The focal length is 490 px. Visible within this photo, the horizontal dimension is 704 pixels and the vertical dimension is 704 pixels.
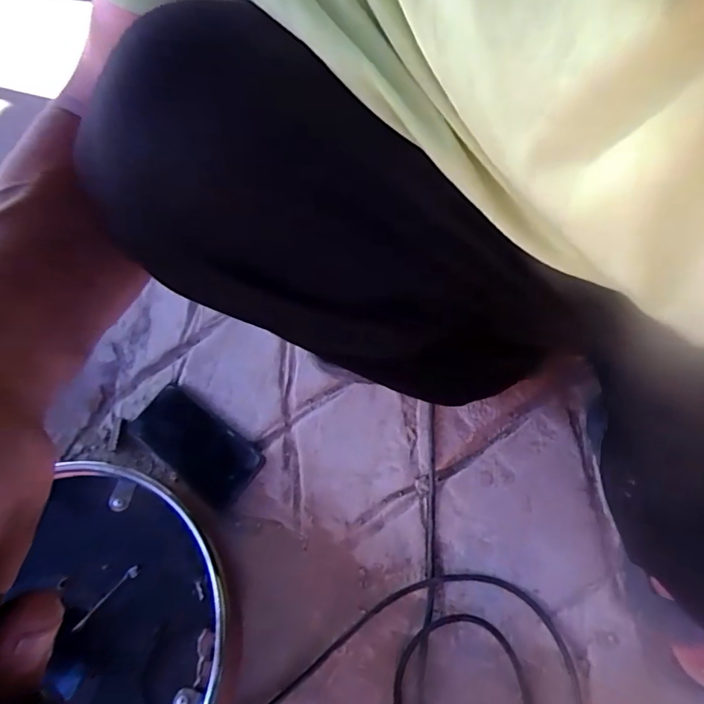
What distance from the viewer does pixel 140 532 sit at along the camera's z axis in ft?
1.633

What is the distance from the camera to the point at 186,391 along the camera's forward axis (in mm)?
612

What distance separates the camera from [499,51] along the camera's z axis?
16.8 centimetres

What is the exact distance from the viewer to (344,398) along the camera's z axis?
588mm

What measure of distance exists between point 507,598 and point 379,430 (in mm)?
218

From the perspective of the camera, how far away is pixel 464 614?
50.0 cm

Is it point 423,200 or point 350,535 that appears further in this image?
point 350,535

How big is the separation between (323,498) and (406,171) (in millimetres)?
362

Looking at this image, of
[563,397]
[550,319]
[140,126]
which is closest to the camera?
[140,126]

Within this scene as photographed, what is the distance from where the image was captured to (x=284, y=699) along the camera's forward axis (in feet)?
1.531

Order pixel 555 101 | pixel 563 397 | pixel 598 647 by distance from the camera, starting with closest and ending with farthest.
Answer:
1. pixel 555 101
2. pixel 598 647
3. pixel 563 397

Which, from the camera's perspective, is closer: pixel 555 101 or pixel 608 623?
pixel 555 101

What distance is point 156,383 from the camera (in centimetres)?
62.4

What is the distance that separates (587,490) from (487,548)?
0.126 meters

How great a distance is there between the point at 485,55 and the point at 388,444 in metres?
0.449

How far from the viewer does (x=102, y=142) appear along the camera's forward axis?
273mm

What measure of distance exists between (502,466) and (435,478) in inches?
3.02

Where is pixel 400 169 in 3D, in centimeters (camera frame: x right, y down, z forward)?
(3.7, -14.1, 37.8)

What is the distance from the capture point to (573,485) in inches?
20.94

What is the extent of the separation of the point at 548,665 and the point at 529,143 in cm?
49.7

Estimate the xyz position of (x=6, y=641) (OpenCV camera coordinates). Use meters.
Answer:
(-0.087, 0.073, 0.122)

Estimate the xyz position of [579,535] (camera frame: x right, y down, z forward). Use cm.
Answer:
(24.0, 19.3, 51.5)
